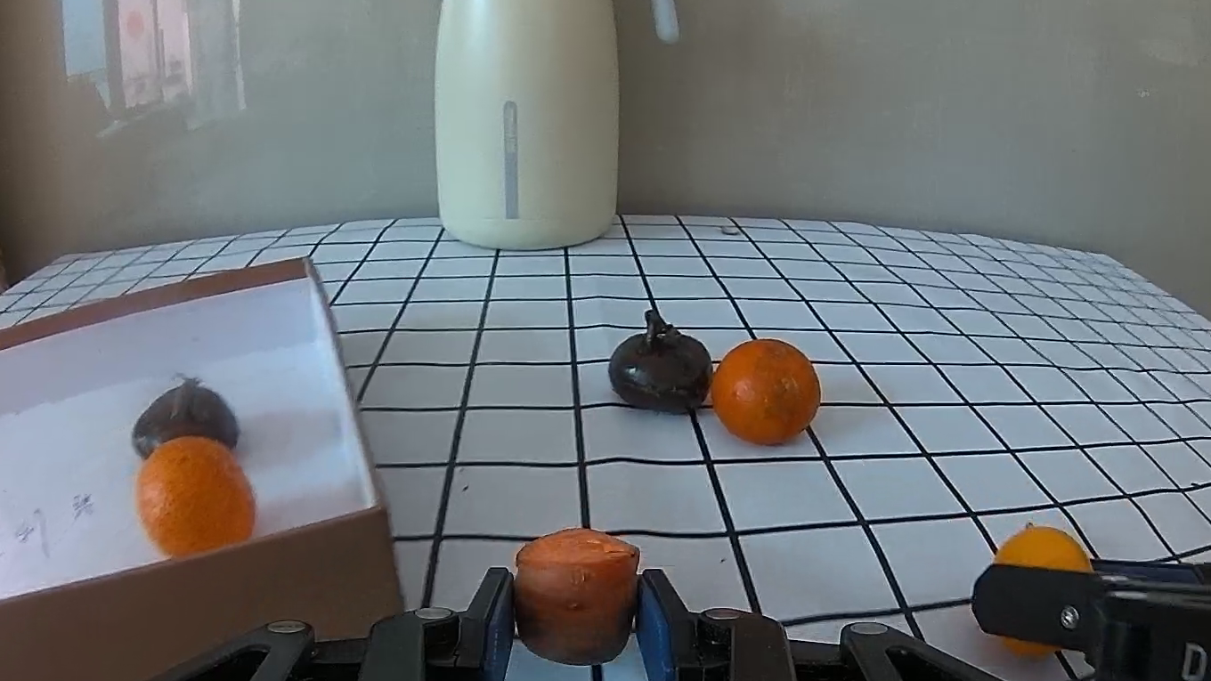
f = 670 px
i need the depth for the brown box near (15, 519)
About 192 mm.
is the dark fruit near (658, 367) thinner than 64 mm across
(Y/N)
Y.
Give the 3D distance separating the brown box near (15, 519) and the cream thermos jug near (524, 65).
About 379 mm.
